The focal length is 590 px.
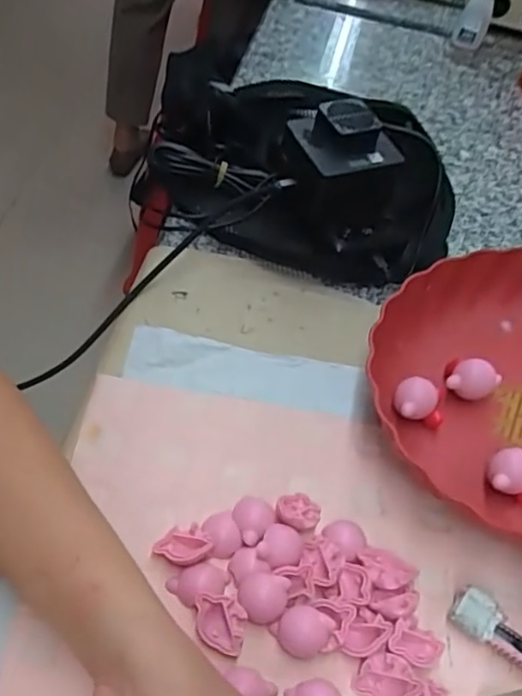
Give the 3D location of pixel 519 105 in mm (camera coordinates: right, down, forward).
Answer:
(293, -271, 778)

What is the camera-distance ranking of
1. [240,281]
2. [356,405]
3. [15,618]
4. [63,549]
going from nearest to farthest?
[63,549] < [15,618] < [356,405] < [240,281]

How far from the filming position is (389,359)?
0.495 metres

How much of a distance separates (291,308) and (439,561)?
0.227 metres

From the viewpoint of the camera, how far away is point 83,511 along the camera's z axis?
0.294 m

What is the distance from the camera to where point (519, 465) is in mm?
399

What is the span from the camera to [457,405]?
1.473ft

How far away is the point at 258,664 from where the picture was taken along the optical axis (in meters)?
0.314

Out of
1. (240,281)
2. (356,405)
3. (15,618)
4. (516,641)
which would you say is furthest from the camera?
(240,281)

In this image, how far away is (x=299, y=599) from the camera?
33.4cm

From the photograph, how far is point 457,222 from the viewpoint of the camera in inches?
24.14

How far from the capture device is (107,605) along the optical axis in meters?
0.251

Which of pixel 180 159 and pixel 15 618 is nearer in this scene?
pixel 15 618

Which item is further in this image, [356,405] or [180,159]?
[180,159]

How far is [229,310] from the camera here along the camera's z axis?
0.489 metres

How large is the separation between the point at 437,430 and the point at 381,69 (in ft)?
1.757

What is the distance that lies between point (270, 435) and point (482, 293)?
21.6cm

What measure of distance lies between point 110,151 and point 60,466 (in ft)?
5.180

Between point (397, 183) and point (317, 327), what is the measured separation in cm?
13.8

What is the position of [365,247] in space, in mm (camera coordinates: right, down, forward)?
(87, -82, 538)

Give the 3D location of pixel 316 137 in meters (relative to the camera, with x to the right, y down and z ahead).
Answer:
(0.042, -0.166, 0.523)

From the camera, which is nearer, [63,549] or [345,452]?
[63,549]

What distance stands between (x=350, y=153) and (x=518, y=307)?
0.606ft
